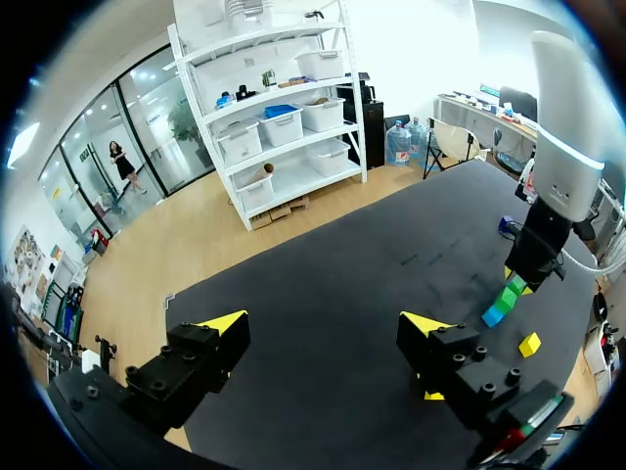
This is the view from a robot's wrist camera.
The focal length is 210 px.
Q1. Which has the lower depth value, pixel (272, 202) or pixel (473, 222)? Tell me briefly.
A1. The nearer to the camera, of pixel (272, 202) and pixel (473, 222), is pixel (473, 222).

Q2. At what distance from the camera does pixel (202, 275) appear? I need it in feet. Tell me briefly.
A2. The distance between the lens and pixel (202, 275) is 4.4 feet.

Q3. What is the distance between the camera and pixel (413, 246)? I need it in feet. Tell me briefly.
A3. Relative to the camera, pixel (413, 246) sits at a depth of 1.3 feet.

